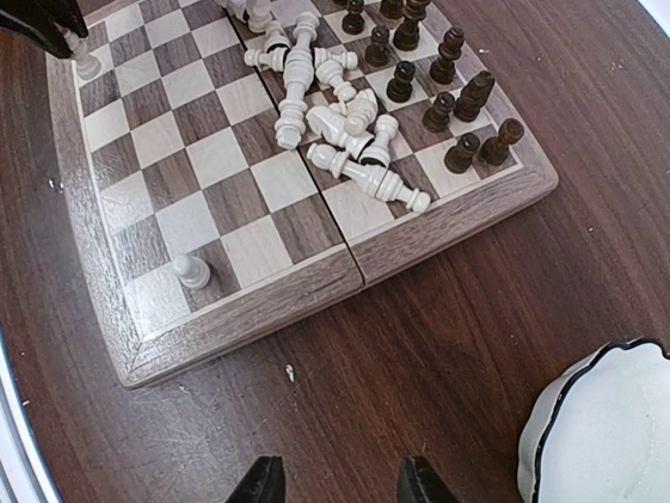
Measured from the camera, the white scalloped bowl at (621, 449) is 20 centimetres away.
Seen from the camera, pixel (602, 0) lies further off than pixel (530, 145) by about 8 centimetres.
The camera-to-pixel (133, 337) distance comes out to 19 centimetres.
